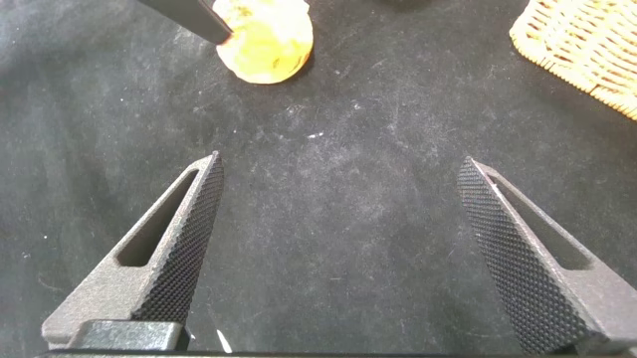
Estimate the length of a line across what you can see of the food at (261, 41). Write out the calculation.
Real span ≈ 6.5 cm
Opposite edges: (226, 41), (313, 41)
Span in pixels = 313 - 226 = 87 px
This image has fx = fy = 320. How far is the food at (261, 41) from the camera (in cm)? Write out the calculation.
Depth = focal length × real span / span in pixels = 320 × 6.5 / 87 = 23.9 cm
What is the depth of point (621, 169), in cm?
18.0
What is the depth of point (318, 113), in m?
0.239
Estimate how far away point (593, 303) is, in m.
0.070
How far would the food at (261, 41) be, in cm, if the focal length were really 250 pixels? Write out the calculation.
Depth = focal length × real span / span in pixels = 250 × 6.5 / 87 = 18.7 cm
